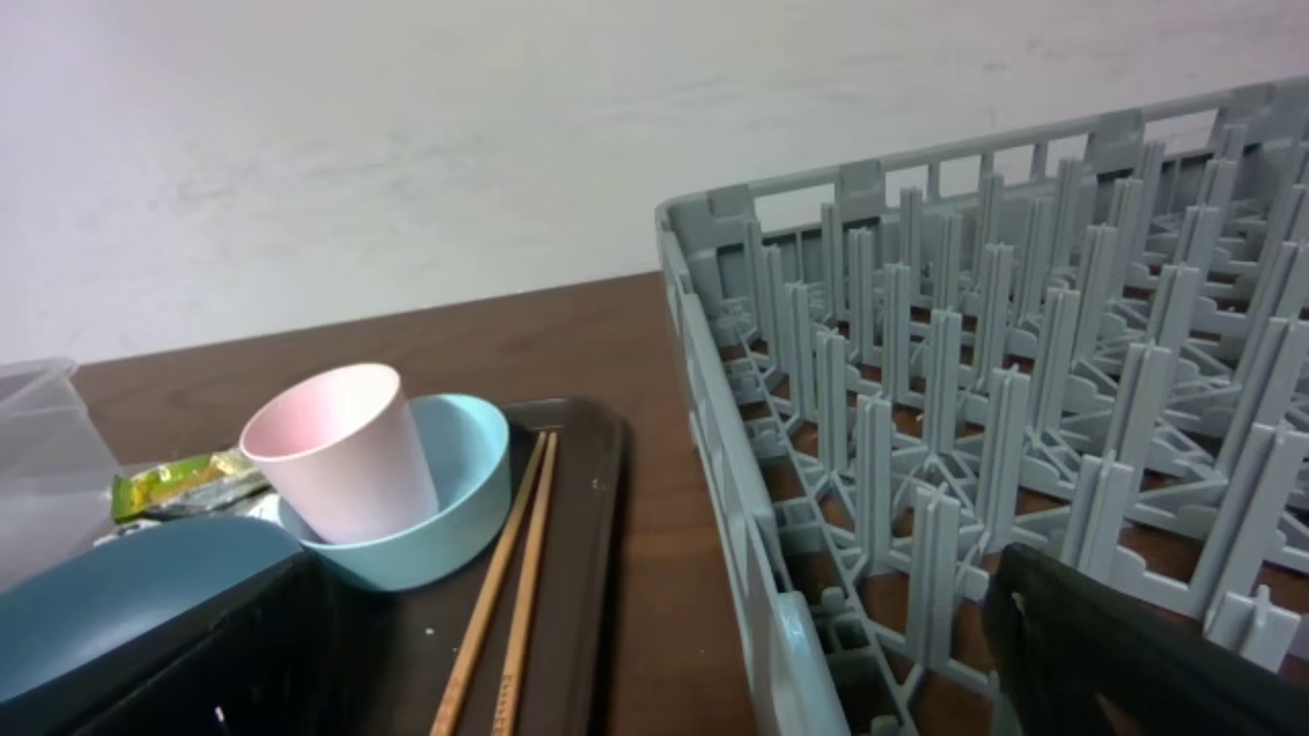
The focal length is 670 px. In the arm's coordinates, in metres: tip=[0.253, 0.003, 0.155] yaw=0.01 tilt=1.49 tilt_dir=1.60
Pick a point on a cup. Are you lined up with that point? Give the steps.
Cup: pixel (338, 401)
Going straight down, the gripper lands: below the image
Error right in the image ≈ -0.178 m
Error up in the image ≈ 0.217 m
Image right, in the arm's axes = (cos(yaw), sin(yaw)) = (cos(0.01), sin(0.01)) = (1.000, 0.010)
Image up, in the arm's axes = (-sin(yaw), cos(yaw)) = (-0.010, 1.000)
Move = error right × image right + error up × image up = -0.178 × (1.000, 0.010) + 0.217 × (-0.010, 1.000) = (-0.180, 0.215) m
Goal = tip + move = (0.253, 0.003) + (-0.180, 0.215) = (0.073, 0.218) m
Length of the move = √((-0.180)² + 0.215²) = 0.280 m
Lined up (within 0.02 m)? 0.280 ≥ 0.02, so no
